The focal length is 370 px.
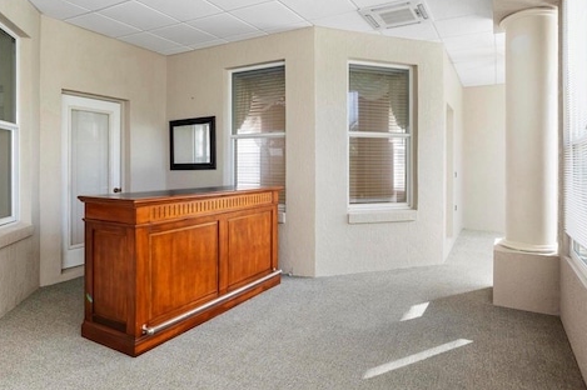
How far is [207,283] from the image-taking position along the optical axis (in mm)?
3098

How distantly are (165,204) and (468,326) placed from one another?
2.41 meters

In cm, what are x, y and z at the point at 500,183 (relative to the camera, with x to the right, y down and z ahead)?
(383, -23, 662)

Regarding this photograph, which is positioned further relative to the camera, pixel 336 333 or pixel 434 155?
pixel 434 155

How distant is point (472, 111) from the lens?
22.1 feet

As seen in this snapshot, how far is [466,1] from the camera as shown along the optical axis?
3.18m

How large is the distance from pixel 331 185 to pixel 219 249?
1.52 m

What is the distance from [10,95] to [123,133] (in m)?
1.35

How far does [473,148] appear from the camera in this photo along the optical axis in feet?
22.3

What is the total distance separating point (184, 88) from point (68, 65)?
1.32 meters

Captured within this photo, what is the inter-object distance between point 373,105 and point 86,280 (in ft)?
11.0

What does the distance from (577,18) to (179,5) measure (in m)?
3.27

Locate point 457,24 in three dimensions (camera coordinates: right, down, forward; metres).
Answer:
(1.74, -1.81, 3.69)

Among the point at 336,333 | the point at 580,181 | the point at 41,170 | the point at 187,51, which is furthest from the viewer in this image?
the point at 187,51

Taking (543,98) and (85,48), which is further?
(85,48)

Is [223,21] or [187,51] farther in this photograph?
[187,51]

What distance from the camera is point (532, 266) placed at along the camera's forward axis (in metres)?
3.00

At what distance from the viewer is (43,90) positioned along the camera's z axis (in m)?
3.80

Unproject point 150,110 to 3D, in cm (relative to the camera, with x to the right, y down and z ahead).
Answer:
(-185, -112, 489)

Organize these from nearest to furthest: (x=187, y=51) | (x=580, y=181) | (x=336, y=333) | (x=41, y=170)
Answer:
(x=580, y=181) < (x=336, y=333) < (x=41, y=170) < (x=187, y=51)

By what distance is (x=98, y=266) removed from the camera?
274 centimetres

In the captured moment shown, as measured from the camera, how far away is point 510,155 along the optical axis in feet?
10.4

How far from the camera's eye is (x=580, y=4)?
218cm
